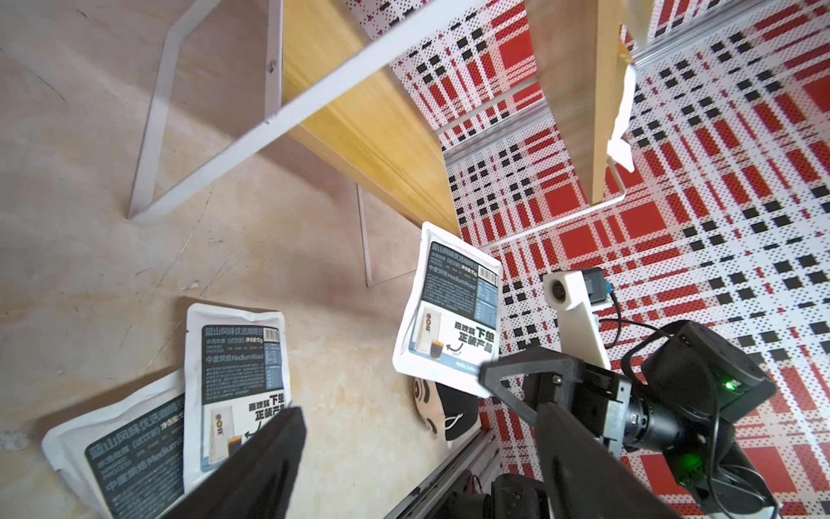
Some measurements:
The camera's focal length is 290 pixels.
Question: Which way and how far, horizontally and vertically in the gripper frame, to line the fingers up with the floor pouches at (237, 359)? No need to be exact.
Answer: Move the gripper 15 cm to the left and 9 cm down.

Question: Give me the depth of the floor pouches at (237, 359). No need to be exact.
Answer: Roughly 24 cm from the viewpoint.

